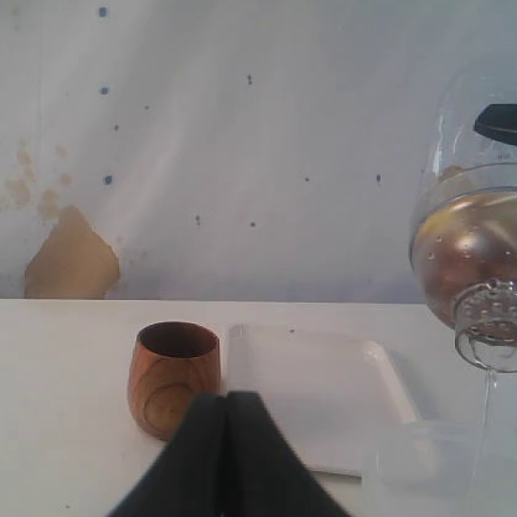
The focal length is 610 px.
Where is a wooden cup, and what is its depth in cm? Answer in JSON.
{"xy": [182, 344], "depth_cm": 44.4}
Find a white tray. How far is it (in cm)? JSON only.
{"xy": [331, 387], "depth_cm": 50.2}
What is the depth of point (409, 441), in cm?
42.9
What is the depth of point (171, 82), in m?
0.579
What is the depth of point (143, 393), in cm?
40.0
